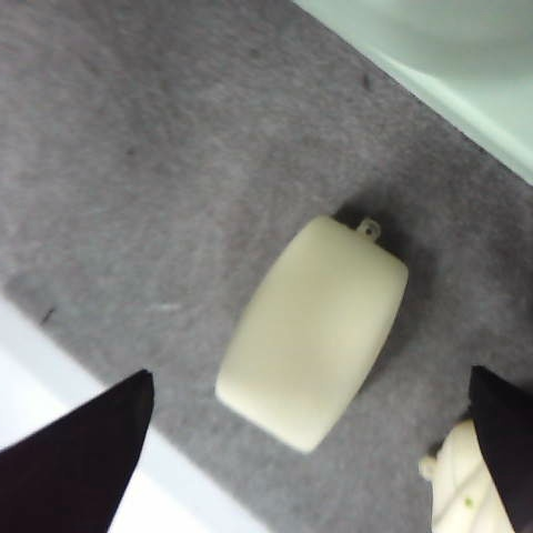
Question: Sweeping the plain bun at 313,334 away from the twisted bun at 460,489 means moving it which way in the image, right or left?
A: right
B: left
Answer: B: left

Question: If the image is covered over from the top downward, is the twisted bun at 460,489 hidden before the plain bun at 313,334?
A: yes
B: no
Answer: B: no

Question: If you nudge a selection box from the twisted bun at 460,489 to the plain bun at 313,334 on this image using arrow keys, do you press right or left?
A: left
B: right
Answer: A: left

